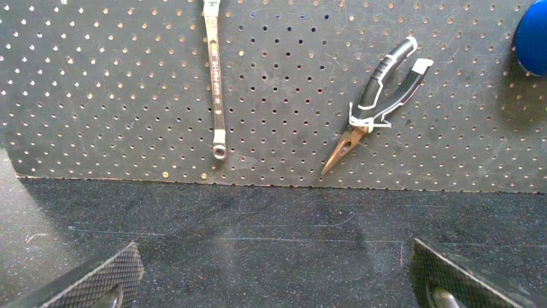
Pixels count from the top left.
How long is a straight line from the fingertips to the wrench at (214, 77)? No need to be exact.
259 millimetres.
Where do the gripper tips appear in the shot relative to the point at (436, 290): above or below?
Above.
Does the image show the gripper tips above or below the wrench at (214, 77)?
Below.
